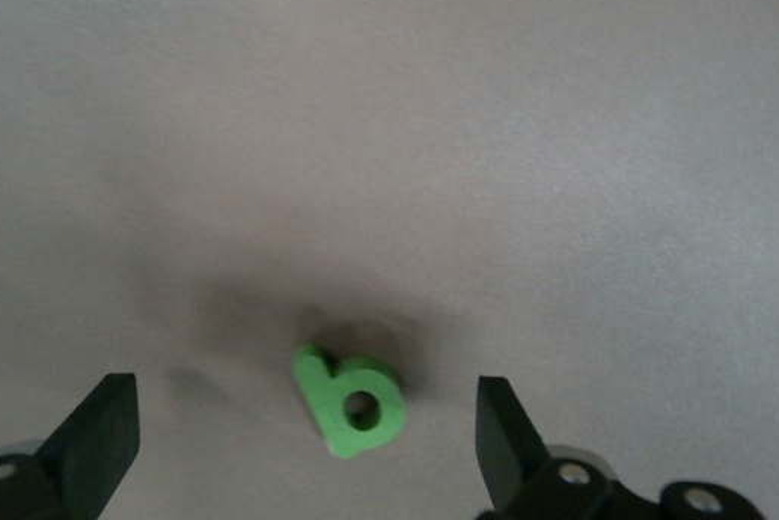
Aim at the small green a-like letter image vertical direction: up
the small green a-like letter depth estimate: 16 centimetres
